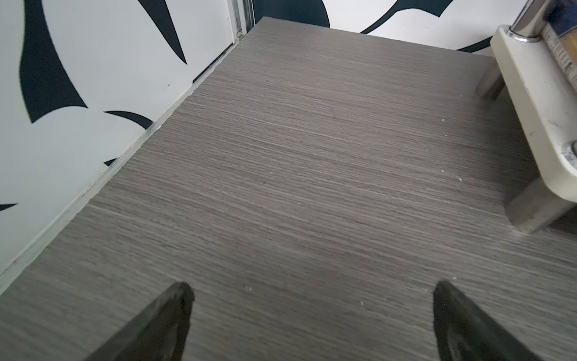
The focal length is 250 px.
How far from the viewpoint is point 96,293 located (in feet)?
0.566

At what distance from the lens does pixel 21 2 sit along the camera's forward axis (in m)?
0.186

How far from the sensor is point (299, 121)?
259 mm

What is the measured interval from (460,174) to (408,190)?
5.3cm

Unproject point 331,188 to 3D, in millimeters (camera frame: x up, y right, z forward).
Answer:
(-5, 37, 209)

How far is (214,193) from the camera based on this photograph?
21.1 centimetres

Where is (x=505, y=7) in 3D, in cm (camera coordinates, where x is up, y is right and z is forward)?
(22.9, 30.8, 31.0)

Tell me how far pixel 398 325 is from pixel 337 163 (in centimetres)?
12.1

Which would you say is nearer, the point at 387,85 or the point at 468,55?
the point at 387,85

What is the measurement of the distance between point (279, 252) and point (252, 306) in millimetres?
35

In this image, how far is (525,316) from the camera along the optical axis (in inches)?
5.89

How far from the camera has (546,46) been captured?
20.9cm

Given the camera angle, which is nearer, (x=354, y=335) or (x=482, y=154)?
(x=354, y=335)

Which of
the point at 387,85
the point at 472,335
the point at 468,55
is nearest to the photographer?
the point at 472,335

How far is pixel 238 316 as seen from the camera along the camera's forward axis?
15.8 centimetres

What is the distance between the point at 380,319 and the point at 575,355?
0.111m

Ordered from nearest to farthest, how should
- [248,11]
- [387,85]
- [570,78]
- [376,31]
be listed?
[570,78], [387,85], [376,31], [248,11]

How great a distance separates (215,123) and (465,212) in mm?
240

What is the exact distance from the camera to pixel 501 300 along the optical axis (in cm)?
15.5

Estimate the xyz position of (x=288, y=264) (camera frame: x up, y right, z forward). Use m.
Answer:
(-0.052, 0.001, 0.174)

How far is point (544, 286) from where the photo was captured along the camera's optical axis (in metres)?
0.159

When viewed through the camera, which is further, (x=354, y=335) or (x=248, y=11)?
(x=248, y=11)

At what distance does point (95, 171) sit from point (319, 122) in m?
0.234
